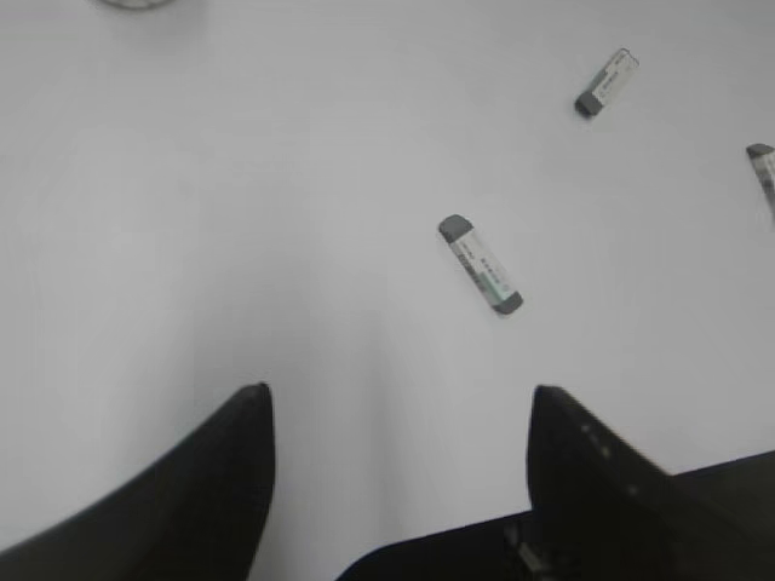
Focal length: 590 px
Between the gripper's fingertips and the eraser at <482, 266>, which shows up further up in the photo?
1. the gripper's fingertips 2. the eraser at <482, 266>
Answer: 2
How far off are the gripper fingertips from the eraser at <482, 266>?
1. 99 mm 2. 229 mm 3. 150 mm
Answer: 2
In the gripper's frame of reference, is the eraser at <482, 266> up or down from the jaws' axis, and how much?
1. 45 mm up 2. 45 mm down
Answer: 2
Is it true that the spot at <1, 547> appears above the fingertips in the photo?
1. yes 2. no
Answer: 2
